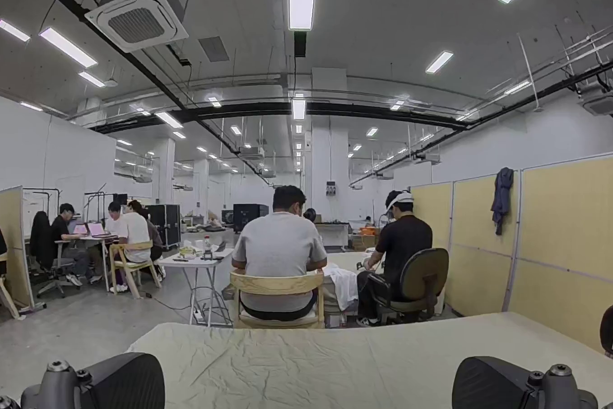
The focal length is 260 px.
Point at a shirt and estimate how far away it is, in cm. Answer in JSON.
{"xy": [405, 236], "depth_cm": 174.9}
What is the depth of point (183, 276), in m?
3.841
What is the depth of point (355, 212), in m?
7.384
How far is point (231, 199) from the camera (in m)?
7.784
